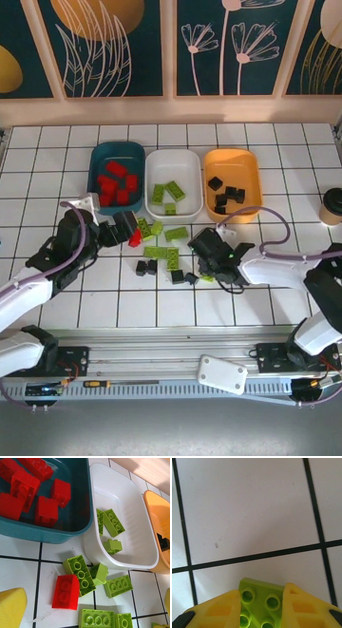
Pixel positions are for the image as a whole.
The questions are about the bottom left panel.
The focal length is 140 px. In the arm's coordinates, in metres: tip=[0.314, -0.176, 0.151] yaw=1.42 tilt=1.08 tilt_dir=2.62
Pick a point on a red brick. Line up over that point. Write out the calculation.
Red brick: pixel (65, 592)
Spot straight below the gripper: (38, 608)
Offset right in the image ≈ 0.028 m
Offset up in the image ≈ 0.021 m
Image right, in the arm's axes = (cos(yaw), sin(yaw)) = (cos(1.42), sin(1.42)) = (0.150, 0.989)
Image up, in the arm's axes = (-sin(yaw), cos(yaw)) = (-0.989, 0.150)
Move = offset right · image right + offset up · image up = 0.028 · (0.150, 0.989) + 0.021 · (-0.989, 0.150) = (-0.017, 0.031) m
Target = tip + move = (0.314, -0.176) + (-0.017, 0.031) = (0.297, -0.145) m
Distance to move = √((-0.017)² + 0.031²) = 0.035 m
Lined up to begin with (within 0.02 m)? 0.035 ≥ 0.02, so no
